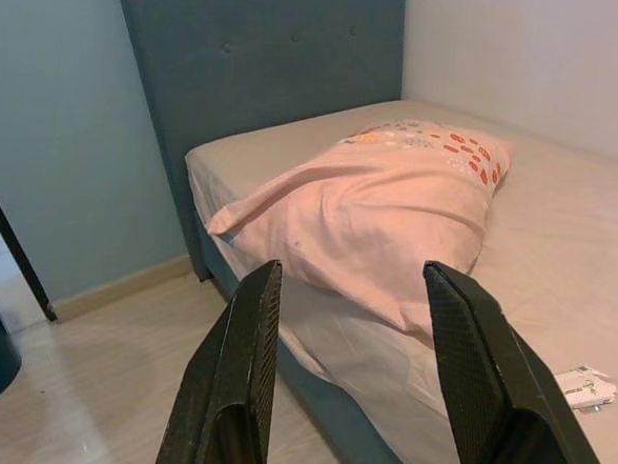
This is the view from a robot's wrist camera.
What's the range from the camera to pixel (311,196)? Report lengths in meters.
0.633 m

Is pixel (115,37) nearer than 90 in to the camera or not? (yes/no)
Yes

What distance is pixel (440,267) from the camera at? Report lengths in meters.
0.105 m

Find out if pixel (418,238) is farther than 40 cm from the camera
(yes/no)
Yes

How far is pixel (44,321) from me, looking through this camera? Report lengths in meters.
1.250 m

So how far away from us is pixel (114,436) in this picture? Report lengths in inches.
36.8 in

